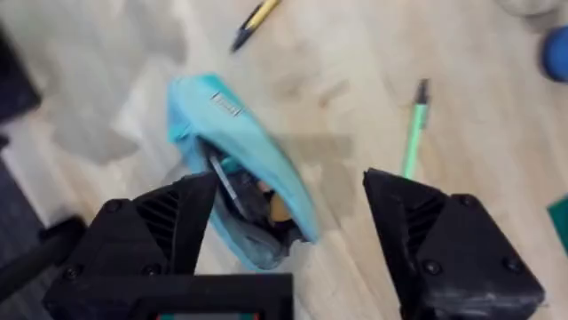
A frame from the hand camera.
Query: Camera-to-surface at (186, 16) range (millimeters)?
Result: The surface at (186, 16) sits about 380 millimetres away.
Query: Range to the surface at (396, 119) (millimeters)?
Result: The surface at (396, 119) sits about 423 millimetres away.
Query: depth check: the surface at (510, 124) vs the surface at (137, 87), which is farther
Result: The surface at (510, 124), I'd say.
